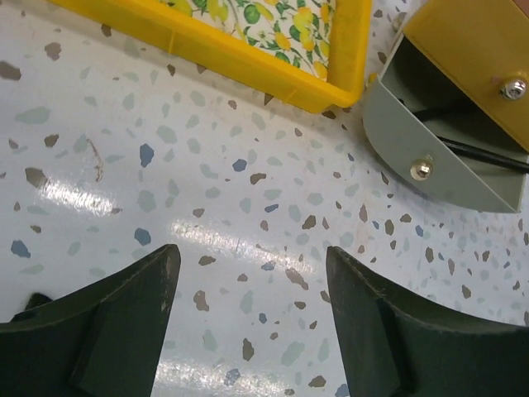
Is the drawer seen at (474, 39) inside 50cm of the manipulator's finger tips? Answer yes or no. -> Yes.
